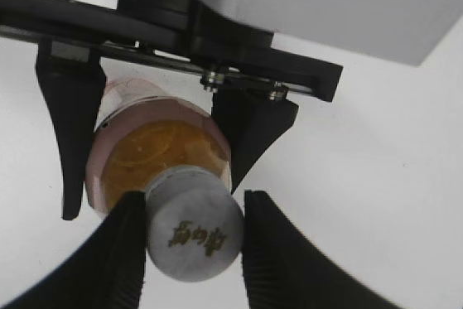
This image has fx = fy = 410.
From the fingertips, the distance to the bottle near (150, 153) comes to 3.6 centimetres.
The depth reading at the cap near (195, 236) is 11.2 centimetres.
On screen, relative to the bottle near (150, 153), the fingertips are lower.
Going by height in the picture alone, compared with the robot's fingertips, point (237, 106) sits higher.
